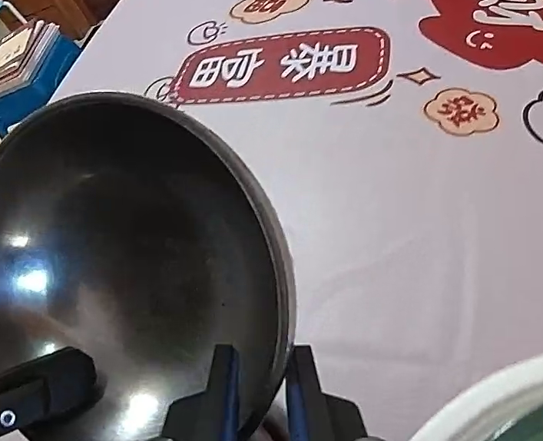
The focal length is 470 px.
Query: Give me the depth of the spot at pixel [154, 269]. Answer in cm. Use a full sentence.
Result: The spot at pixel [154, 269] lies at roughly 15.1cm from the camera.
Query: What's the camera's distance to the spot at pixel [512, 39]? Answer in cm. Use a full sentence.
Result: The spot at pixel [512, 39] has a depth from the camera of 34.5cm.
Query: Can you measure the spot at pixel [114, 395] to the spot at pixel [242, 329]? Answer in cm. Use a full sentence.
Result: The actual distance between the spot at pixel [114, 395] and the spot at pixel [242, 329] is close to 5.2cm.
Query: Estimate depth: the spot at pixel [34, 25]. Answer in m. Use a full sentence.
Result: The range from the camera to the spot at pixel [34, 25] is 1.174m.
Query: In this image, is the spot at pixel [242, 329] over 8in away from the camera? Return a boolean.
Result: False
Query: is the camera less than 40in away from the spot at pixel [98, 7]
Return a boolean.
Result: False
